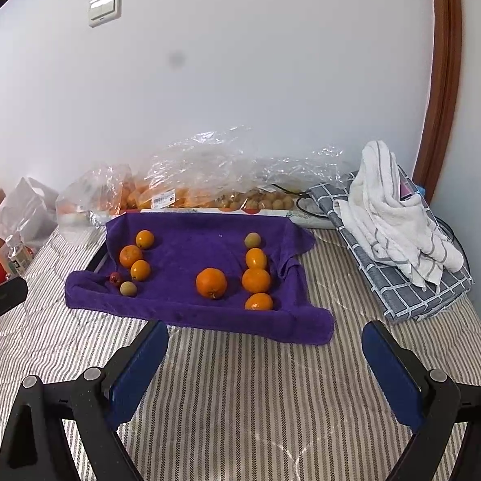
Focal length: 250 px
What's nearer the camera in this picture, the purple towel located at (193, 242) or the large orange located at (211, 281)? large orange
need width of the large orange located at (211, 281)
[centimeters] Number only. 4.2
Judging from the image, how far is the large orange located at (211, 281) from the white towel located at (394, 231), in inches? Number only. 10.9
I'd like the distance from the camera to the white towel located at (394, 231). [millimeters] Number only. 343
